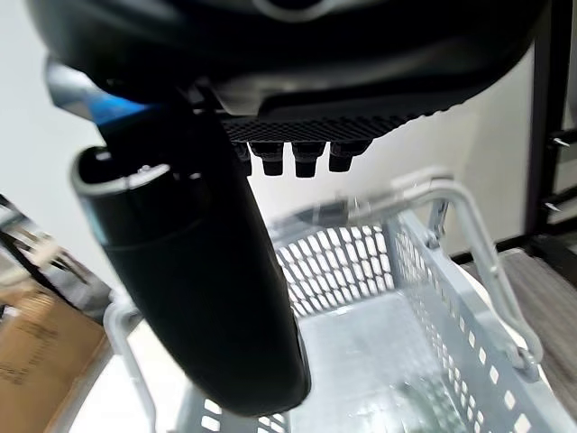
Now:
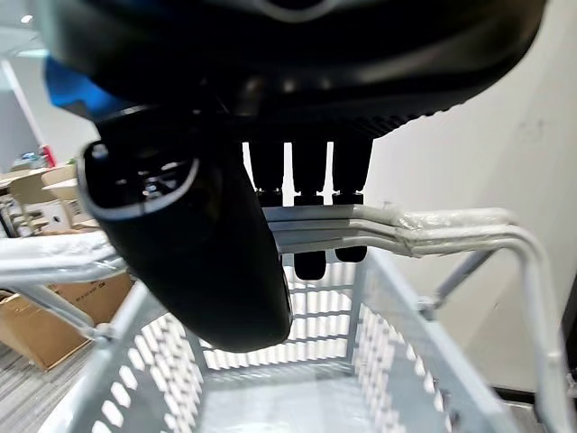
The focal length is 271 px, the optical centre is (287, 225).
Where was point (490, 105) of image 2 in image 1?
out of view
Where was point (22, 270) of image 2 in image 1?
out of view
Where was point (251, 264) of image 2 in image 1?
on the gripper
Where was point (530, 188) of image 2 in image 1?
hidden
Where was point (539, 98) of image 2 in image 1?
out of view
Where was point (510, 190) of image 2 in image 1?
hidden
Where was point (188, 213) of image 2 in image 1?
on the gripper
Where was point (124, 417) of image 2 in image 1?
out of view
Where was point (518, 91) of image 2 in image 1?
out of view
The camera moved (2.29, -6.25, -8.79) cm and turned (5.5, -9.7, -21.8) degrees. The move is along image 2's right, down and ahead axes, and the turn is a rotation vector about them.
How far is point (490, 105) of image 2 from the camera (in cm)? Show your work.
In image 1: out of view, so can't triangulate
Depth: about 50.8 cm
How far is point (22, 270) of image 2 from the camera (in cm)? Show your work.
In image 1: out of view, so can't triangulate
Depth: about 13.2 cm
